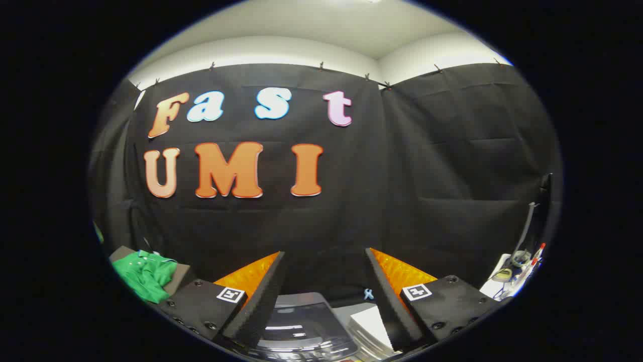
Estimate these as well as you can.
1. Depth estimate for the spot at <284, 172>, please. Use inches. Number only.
34.1
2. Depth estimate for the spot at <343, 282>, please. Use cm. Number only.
103.9
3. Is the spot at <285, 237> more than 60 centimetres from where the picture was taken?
Yes
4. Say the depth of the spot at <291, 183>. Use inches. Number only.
34.7
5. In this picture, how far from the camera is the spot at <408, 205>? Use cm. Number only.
92.7
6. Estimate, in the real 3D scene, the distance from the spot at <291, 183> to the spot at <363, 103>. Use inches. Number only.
32.0
